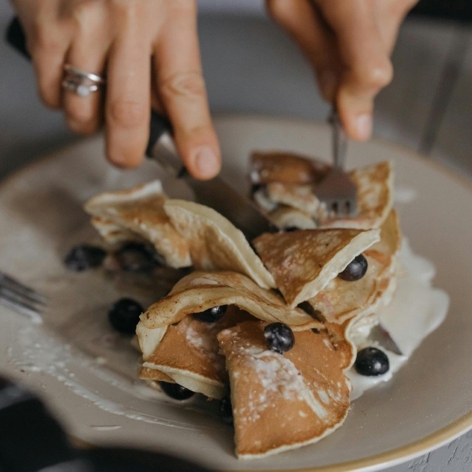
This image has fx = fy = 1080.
* **nearest pick (the knife seen at (175,166), the pancake stack):** the pancake stack
* **nearest pick (the folded crepe seen at (197,337), the knife handle seen at (156,127)):** the folded crepe
* **the knife handle seen at (156,127) estimated length:** 4.3 in
* **the folded crepe seen at (197,337) width, estimated:** 2.3 in
* **estimated width of the pancake stack:** 4.7 in
* **width of the knife handle seen at (156,127):** 0.9 in
